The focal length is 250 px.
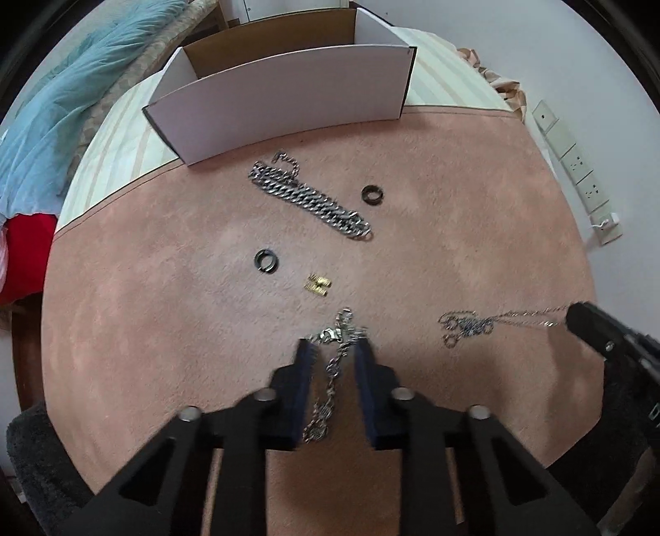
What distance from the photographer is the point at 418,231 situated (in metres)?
0.145

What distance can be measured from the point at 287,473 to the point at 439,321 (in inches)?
4.85

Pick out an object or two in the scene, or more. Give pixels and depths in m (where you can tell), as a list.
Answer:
- heavy curb-link bracelet (309, 200)
- white cardboard box (289, 91): 0.129 m
- bench (144, 330): 0.134 m
- thin silver chain (334, 371)

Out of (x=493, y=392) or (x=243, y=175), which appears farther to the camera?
(x=243, y=175)

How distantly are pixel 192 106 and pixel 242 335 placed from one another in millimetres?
148

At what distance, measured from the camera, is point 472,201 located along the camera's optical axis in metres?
0.150

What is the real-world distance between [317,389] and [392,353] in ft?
0.145

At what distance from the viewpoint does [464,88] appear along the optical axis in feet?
0.623

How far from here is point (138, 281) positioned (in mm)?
142

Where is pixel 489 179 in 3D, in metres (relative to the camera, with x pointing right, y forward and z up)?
(0.120, 0.155, 0.076)

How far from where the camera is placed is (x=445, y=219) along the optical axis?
0.147 m

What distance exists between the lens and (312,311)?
0.135m

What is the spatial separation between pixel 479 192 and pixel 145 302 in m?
0.247

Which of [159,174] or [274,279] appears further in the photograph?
[159,174]

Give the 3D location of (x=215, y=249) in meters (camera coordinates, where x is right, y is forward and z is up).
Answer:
(-0.073, 0.146, 0.019)

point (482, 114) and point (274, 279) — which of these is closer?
point (274, 279)

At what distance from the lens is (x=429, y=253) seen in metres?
0.141

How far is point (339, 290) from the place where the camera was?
0.137 m
